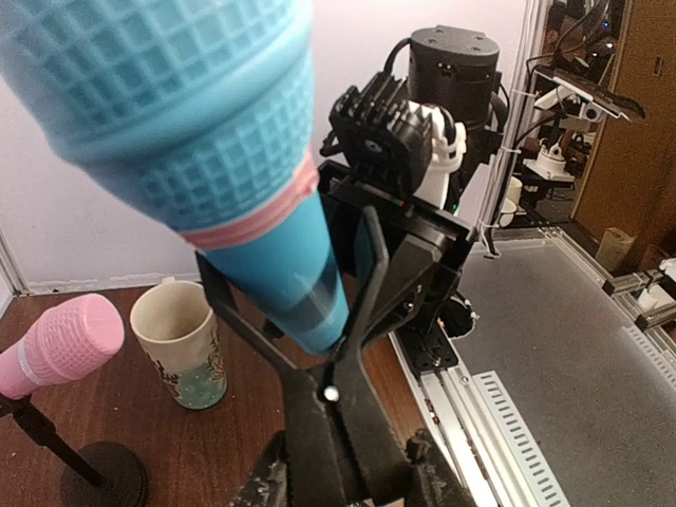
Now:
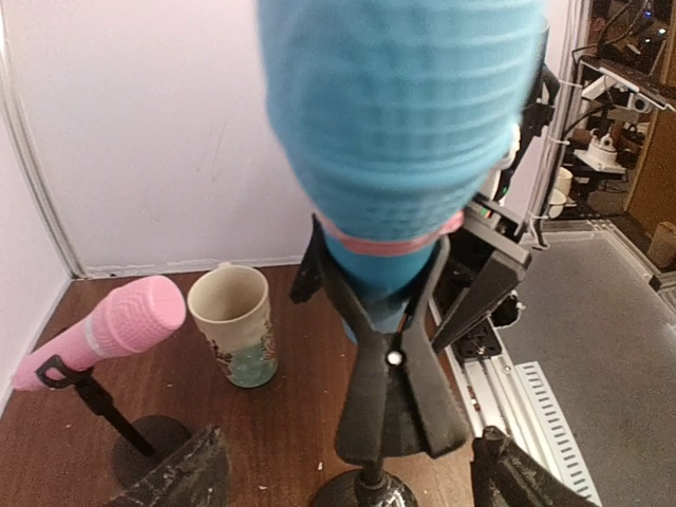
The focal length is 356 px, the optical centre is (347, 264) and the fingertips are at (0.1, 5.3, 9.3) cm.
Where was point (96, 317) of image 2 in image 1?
[29, 341]
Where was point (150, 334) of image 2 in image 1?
[86, 359]
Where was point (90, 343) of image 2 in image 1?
[24, 370]
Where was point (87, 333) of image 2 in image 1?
[20, 358]
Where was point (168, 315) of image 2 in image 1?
[104, 338]
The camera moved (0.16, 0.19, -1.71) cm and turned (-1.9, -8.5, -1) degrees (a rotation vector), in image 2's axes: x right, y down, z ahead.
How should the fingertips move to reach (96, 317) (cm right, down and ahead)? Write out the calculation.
Match in image 1: (29, 341)
Lens distortion: too large to triangulate
Depth by eye ≈ 18.7 cm
Right of the camera ≈ -16.0 cm
Down from the camera ≈ 3.4 cm
Offset = (right, down, depth) - fingertips = (-16.0, 3.4, 18.7) - (0.1, 5.3, 9.3) = (-16.1, -1.9, 9.4) cm
If I closed now, would that point be between the fingertips? no
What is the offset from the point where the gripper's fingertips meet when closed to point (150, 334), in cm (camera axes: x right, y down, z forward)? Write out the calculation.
Match in image 1: (86, 359)
Lens distortion: too large to triangulate
Depth by eye ≈ 18.8 cm
Right of the camera ≈ -11.8 cm
Down from the camera ≈ 4.2 cm
Offset = (right, down, depth) - fingertips = (-11.8, 4.2, 18.8) - (0.1, 5.3, 9.3) = (-11.9, -1.1, 9.5) cm
If I closed now, would that point be between the fingertips? no
